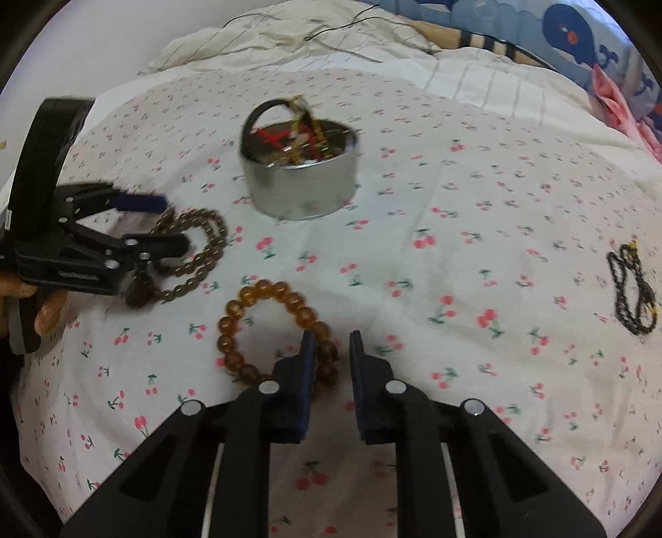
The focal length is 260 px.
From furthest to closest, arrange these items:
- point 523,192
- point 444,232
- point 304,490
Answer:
point 523,192
point 444,232
point 304,490

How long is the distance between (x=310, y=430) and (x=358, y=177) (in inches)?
7.67

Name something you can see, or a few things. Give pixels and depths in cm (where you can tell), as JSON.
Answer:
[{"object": "black beaded chain", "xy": [631, 290]}, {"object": "amber bead bracelet", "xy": [265, 327]}, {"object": "cherry-print sheet", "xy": [455, 257], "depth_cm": 14.3}, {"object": "round metal tin", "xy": [302, 182], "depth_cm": 16.4}]

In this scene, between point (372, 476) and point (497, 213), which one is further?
point (497, 213)

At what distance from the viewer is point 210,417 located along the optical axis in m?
0.065

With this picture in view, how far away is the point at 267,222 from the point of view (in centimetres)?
18.6

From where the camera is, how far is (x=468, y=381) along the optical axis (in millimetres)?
106

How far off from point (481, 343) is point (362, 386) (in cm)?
8.1

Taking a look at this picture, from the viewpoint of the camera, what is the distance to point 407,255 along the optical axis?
0.147 meters

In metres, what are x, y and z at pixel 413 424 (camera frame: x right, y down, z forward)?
(0.022, 0.040, 0.059)

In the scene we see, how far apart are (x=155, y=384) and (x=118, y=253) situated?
81mm

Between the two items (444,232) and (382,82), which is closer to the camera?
(444,232)

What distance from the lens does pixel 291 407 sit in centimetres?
7.0

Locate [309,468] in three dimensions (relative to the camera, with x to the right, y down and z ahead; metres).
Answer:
(-0.010, 0.086, 0.090)

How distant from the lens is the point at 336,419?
0.104 metres

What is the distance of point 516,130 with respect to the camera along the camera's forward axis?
220 mm

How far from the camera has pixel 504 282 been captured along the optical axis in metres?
0.131
